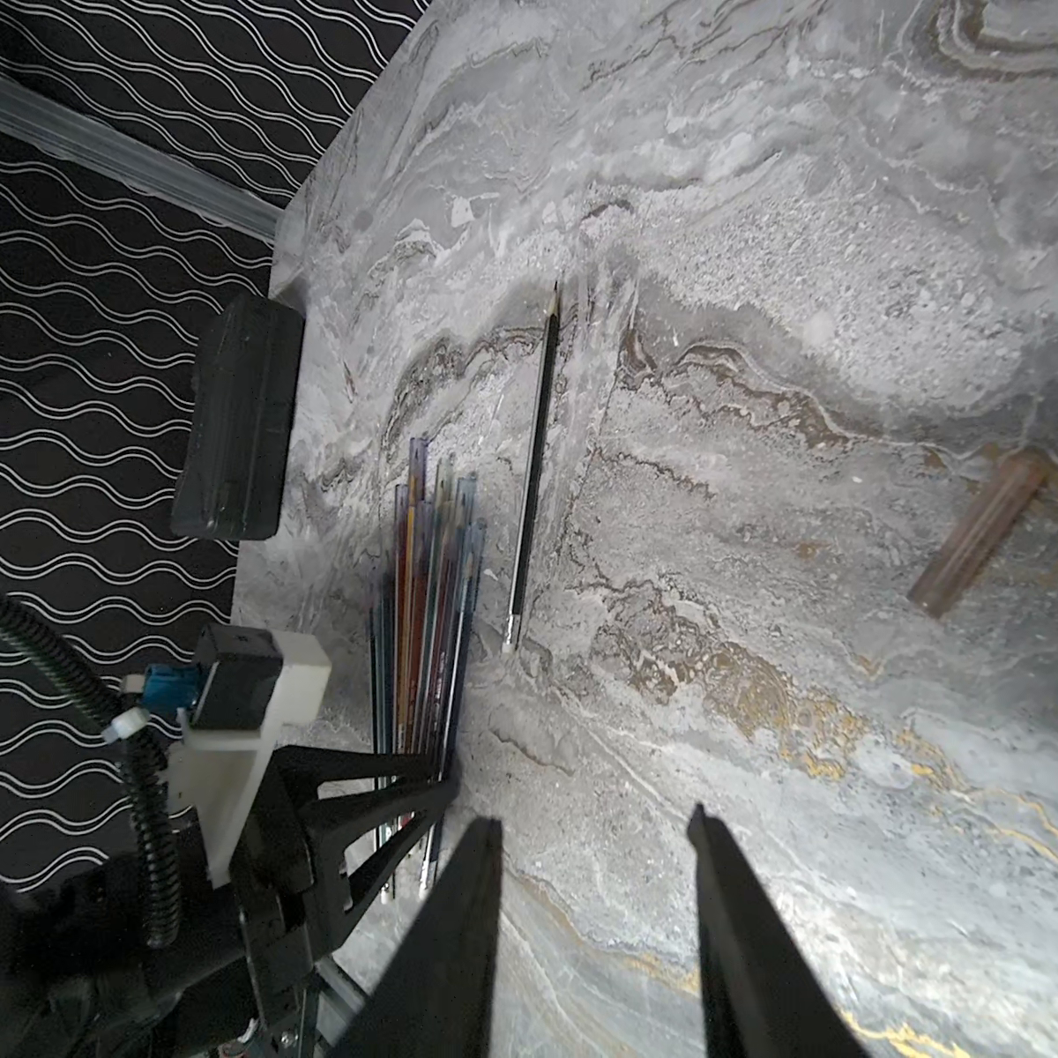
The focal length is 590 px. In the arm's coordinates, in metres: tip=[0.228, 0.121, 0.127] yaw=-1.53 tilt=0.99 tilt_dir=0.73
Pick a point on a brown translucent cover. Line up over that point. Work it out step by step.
Brown translucent cover: at (1022, 472)
Where the gripper would land: (880, 771)
Error right in the picture ≈ 0.047 m
Error up in the picture ≈ 0.077 m
Picture right, in the arm's axes = (cos(yaw), sin(yaw)) = (cos(-1.53), sin(-1.53)) = (0.041, -0.999)
Picture up, in the arm's axes = (-sin(yaw), cos(yaw)) = (0.999, 0.041)
Move = error right * picture right + error up * picture up = 0.047 * (0.041, -0.999) + 0.077 * (0.999, 0.041) = (0.079, -0.044) m
Target = tip + move = (0.228, 0.121) + (0.079, -0.044) = (0.307, 0.077) m
Length of the move = sqrt(0.079^2 + (-0.044)^2) = 0.090 m
Lined up before moving (within 0.02 m)? 0.090 >= 0.02, so no
